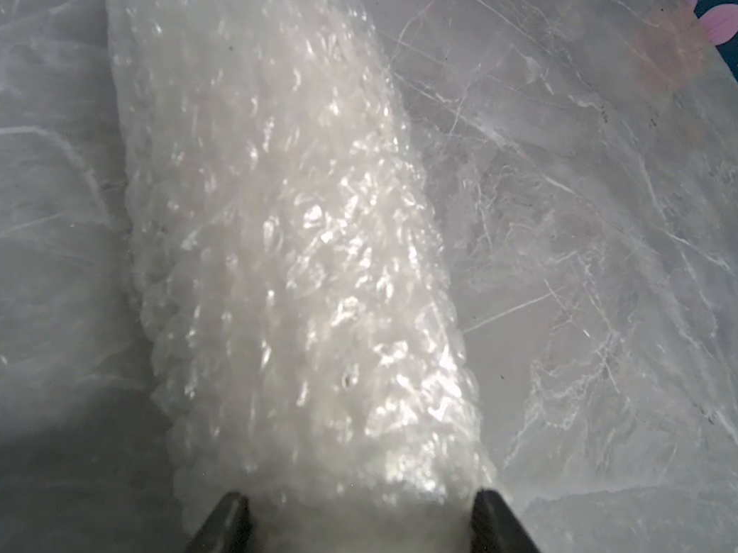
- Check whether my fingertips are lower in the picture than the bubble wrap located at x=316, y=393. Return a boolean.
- True.
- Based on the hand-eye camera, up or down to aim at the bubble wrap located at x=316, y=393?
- Up.
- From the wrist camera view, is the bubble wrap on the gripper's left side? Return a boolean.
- True
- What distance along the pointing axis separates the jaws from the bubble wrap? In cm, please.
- 1.0 centimeters.
